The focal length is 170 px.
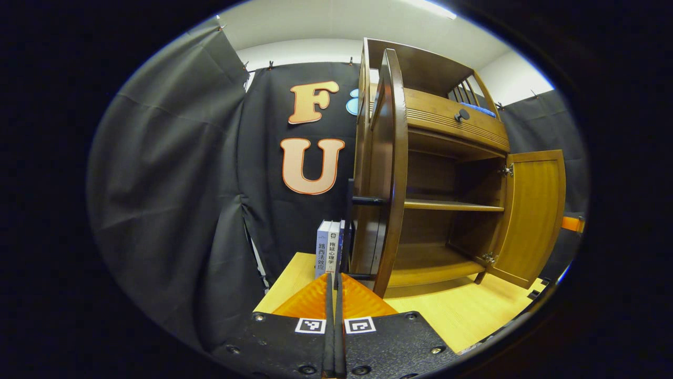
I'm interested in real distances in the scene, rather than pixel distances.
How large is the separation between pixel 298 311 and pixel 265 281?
3.726ft

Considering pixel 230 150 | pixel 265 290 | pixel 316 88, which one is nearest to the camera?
pixel 230 150

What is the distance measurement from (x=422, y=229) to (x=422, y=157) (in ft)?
1.314

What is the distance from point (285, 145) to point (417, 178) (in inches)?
26.52

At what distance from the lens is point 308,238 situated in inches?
34.85

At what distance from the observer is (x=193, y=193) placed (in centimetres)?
49.1

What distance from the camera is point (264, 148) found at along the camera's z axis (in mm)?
833

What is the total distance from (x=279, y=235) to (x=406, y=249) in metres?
0.679

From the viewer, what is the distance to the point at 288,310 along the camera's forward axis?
0.072 m

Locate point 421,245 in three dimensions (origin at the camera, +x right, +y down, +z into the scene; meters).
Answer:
(0.453, 0.310, 0.758)

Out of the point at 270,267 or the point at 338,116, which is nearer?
the point at 338,116

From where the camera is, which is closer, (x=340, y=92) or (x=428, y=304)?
(x=428, y=304)

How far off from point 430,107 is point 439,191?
1.633ft

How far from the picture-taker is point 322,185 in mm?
830

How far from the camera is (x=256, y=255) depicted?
86.6cm

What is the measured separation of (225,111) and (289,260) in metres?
1.008

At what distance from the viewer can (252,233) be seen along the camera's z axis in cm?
83.8

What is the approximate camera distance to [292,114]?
2.617 feet

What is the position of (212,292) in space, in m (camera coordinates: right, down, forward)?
(-0.575, 0.533, 0.491)

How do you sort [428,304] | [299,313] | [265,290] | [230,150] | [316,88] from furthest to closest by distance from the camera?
[265,290] → [316,88] → [230,150] → [428,304] → [299,313]

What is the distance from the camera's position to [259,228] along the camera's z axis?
0.880 m

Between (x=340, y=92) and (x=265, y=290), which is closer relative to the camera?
(x=340, y=92)

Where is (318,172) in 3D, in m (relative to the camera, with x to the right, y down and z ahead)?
(-0.080, -0.114, 0.821)
